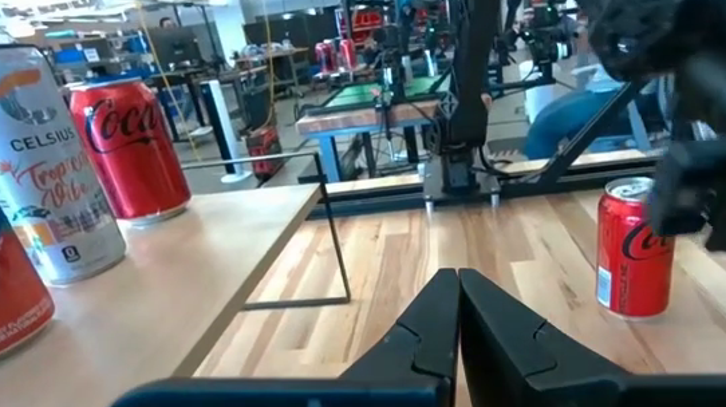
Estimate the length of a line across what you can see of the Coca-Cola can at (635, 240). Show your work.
True size ≈ 13.0 cm
Edges: (635, 177), (635, 316)
Size in pixels = 316 - 177 = 139 px
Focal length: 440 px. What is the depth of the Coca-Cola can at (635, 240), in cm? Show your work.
Depth = focal length × true size / size in pixels = 440 × 13.0 / 139 = 41.2 cm
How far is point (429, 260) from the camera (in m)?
0.567
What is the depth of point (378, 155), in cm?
306.3
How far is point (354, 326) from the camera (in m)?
0.460
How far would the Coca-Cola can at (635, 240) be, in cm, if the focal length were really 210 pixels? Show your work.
Depth = focal length × true size / size in pixels = 210 × 13.0 / 139 = 19.6 cm
